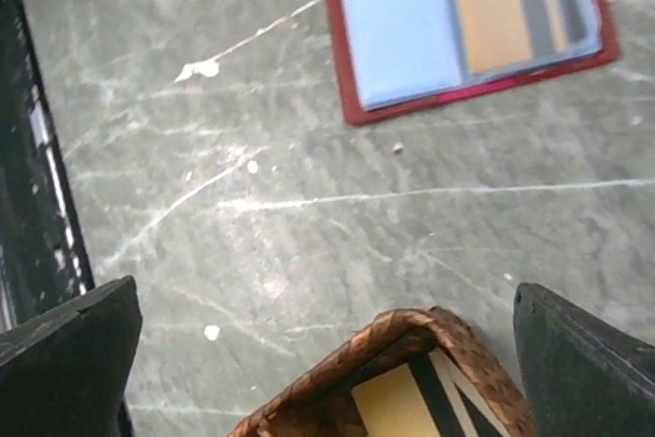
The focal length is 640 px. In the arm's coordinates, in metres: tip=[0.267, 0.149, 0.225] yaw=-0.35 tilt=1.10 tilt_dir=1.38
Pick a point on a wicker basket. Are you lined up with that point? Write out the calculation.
Wicker basket: pixel (301, 431)
Spot straight below the gripper: (432, 324)
Offset right in the picture ~ -0.075 m
Offset up in the picture ~ -0.051 m
Picture right, in the arm's axes = (cos(yaw), sin(yaw)) = (cos(-0.35), sin(-0.35)) = (0.939, -0.343)
Picture up, in the arm's axes = (-sin(yaw), cos(yaw)) = (0.343, 0.939)
Move = offset right * picture right + offset up * picture up = -0.075 * (0.939, -0.343) + (-0.051) * (0.343, 0.939) = (-0.088, -0.022) m
New position = tip + move = (0.267, 0.149) + (-0.088, -0.022) = (0.179, 0.127) m
Length of the move = sqrt((-0.088)**2 + (-0.022)**2) = 0.091 m
Lined up (within 0.02 m)? 0.091 >= 0.02, so no
